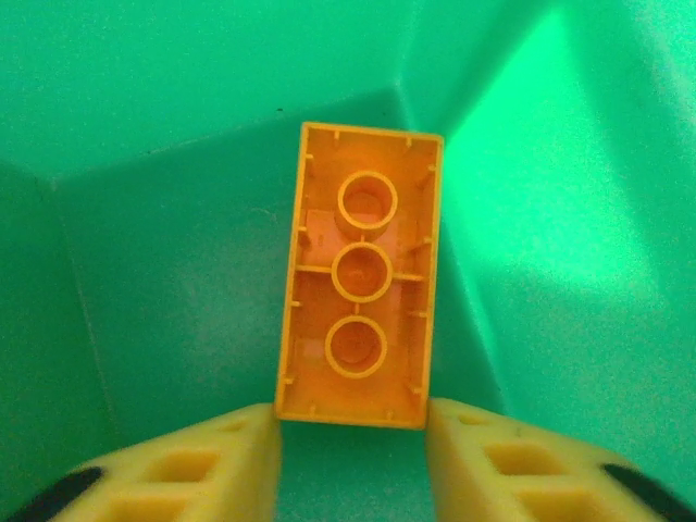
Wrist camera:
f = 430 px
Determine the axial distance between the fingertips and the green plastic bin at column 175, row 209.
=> In the gripper's forward direction, the gap from the tips to the green plastic bin measures 4.6 cm.
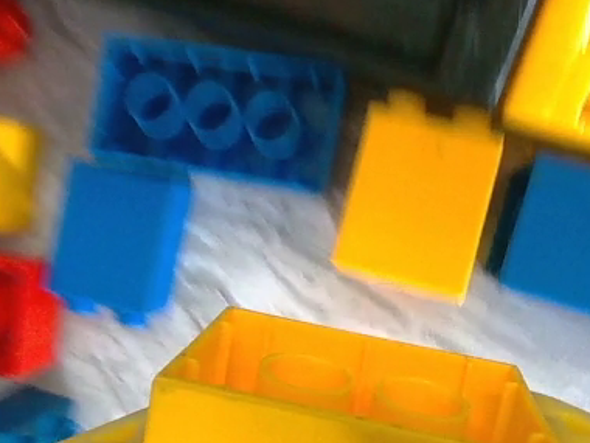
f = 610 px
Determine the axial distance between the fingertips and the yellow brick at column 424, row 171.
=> In the gripper's forward direction, the gap from the tips to the yellow brick at column 424, row 171 measures 6.1 cm.
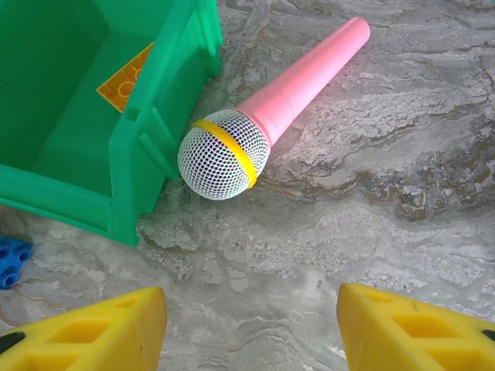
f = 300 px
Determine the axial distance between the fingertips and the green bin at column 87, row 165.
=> In the gripper's forward direction, the gap from the tips to the green bin measures 13.4 cm.
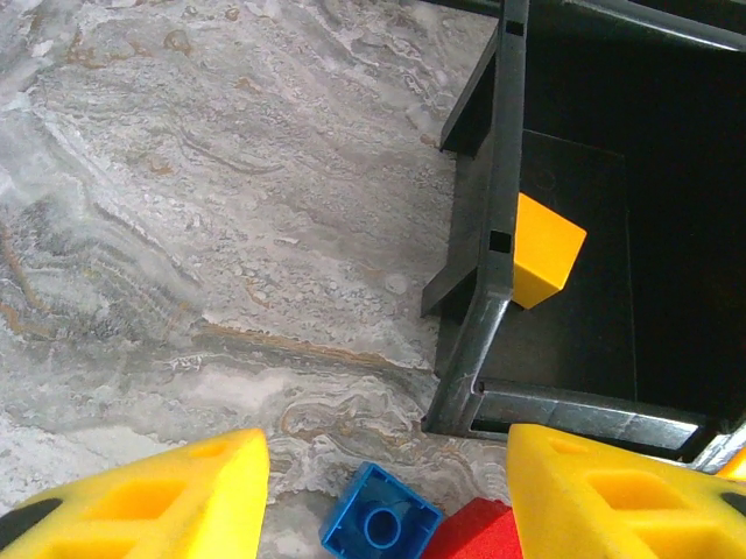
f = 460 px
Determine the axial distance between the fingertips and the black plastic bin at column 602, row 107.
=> In the gripper's forward direction, the gap from the tips to the black plastic bin measures 18.6 cm.
